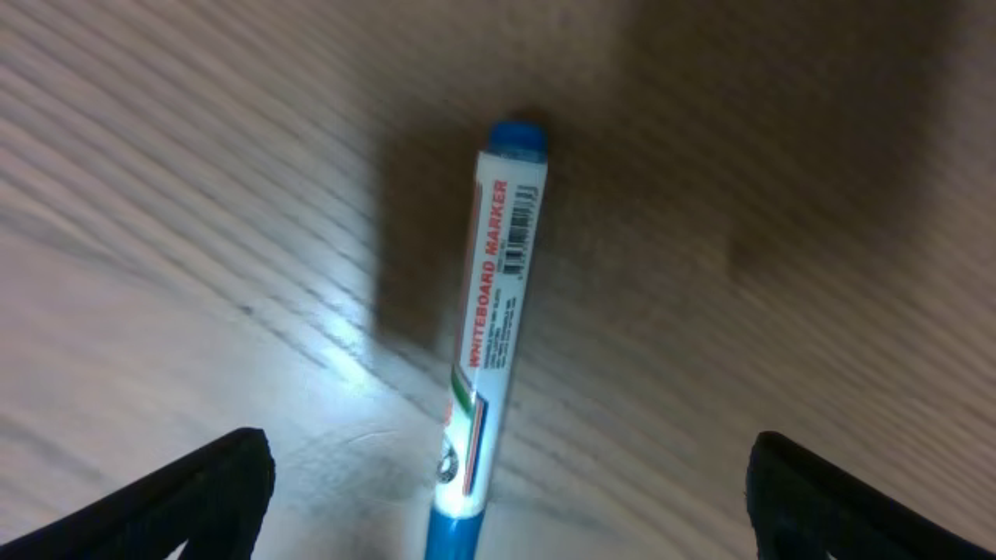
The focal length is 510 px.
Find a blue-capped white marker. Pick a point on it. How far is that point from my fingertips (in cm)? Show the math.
Where the fingertips would meet: at (496, 459), depth ≈ 9.5 cm
Blue-capped white marker: at (509, 185), depth ≈ 11.2 cm
Ahead = object depth - fingertip depth = 11.2 - 9.5 = 1.7 cm
Right of the fingertips ≈ 0.3 cm
Down from the fingertips ≈ -5.5 cm
Straight-line distance = √(ahead² + right² + down²) = √(1.7² + 0.3² + (-5.5)²) = 5.8 cm
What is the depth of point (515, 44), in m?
0.117
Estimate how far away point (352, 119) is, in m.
0.121
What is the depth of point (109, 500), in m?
0.066
